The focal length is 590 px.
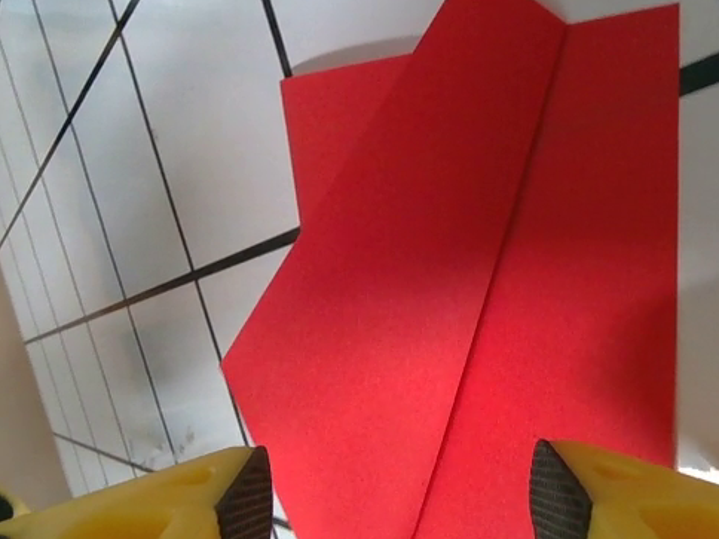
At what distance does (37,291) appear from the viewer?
1.664 ft

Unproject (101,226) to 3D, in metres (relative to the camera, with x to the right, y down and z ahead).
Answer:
(-0.135, -0.023, 0.313)

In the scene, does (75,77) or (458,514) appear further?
(75,77)

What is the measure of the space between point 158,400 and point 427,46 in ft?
0.85

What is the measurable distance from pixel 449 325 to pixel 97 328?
0.31 m

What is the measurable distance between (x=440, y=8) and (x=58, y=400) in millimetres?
577

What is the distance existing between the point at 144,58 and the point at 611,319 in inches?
7.56

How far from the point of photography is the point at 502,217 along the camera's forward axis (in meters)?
0.11

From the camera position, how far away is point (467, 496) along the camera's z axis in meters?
0.14

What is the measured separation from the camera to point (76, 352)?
444mm

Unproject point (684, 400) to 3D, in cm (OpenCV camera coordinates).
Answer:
(5.2, 2.1, 9.1)

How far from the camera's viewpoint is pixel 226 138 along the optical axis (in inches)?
7.26

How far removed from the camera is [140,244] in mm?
273

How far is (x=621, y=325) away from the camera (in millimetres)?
95

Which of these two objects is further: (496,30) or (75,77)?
(75,77)

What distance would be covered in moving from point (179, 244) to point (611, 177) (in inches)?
7.22

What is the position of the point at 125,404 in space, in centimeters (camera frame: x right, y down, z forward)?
(-14.4, 8.3, 36.9)

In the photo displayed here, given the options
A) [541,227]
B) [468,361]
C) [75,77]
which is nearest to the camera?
[541,227]

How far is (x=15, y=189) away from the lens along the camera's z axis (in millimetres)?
469

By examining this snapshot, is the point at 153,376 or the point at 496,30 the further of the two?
the point at 153,376

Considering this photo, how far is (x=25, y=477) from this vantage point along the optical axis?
0.65 m

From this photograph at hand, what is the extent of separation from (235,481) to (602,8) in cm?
8.6

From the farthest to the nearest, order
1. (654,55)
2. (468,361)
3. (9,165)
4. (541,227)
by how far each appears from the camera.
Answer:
(9,165), (468,361), (541,227), (654,55)
